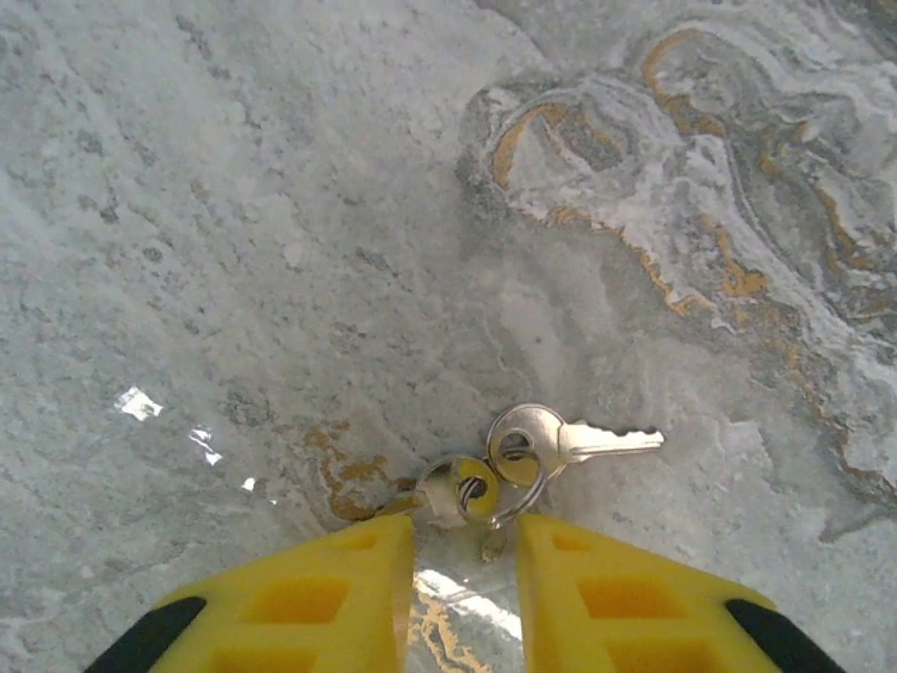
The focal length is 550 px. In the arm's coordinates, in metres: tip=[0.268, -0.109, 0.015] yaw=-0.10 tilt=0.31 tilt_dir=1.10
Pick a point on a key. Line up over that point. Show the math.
Key: at (562, 442)
Where the gripper would land: (461, 537)
Gap right in the picture ≈ 0.016 m
Gap up in the picture ≈ 0.017 m
Picture right, in the arm's axes = (cos(yaw), sin(yaw)) = (cos(-0.10), sin(-0.10)) = (0.995, -0.100)
Picture up, in the arm's axes = (-sin(yaw), cos(yaw)) = (0.100, 0.995)
Move = gap right · picture right + gap up · picture up = 0.016 · (0.995, -0.100) + 0.017 · (0.100, 0.995) = (0.018, 0.015) m
Target = tip + move = (0.268, -0.109) + (0.018, 0.015) = (0.286, -0.094) m
Length of the move = √(0.018² + 0.015²) = 0.023 m
Lined up already (within 0.02 m)? 0.023 ≥ 0.02, so no
